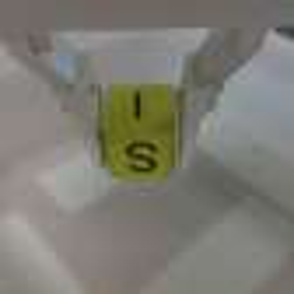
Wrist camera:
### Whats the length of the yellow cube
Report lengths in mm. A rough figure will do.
Approximately 45 mm.

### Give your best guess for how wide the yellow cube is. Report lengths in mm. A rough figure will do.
Approximately 30 mm.

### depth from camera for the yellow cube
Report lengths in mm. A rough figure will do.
Approximately 164 mm.

